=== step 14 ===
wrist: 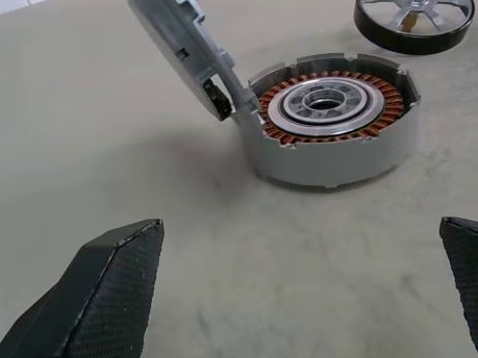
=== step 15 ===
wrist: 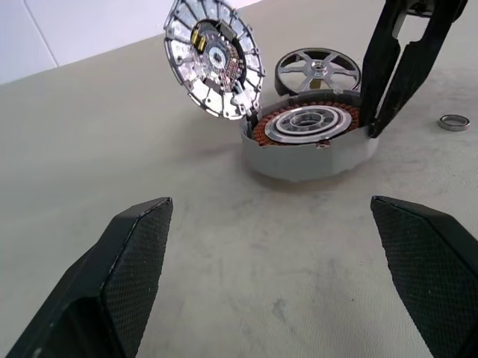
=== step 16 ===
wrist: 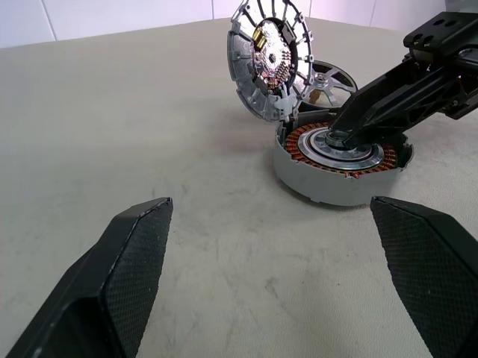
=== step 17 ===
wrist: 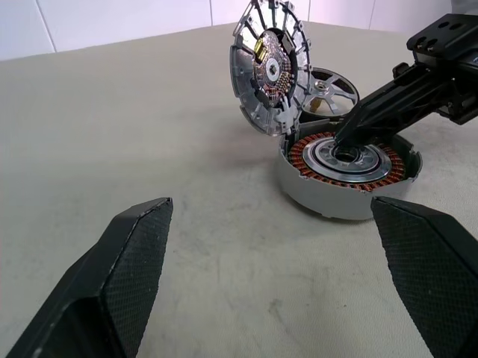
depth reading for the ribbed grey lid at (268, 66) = 18.6 cm
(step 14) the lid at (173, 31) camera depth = 12.7 cm
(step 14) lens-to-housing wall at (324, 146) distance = 14.6 cm
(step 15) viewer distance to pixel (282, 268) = 14.0 cm
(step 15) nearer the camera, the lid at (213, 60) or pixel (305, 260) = pixel (305, 260)
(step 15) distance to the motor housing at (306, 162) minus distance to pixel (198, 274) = 3.0 cm
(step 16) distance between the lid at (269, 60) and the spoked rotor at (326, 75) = 7.9 cm
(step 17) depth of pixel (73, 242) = 16.4 cm
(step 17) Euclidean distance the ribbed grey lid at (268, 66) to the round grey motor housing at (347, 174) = 8.4 cm
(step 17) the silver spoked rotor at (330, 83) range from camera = 24.7 cm
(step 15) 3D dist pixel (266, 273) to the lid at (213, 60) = 13.6 cm
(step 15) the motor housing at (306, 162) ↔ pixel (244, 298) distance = 8.6 cm
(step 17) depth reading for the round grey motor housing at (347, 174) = 17.9 cm
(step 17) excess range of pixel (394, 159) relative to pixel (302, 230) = 2.5 cm
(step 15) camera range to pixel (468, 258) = 6.2 cm
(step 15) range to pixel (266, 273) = 13.9 cm
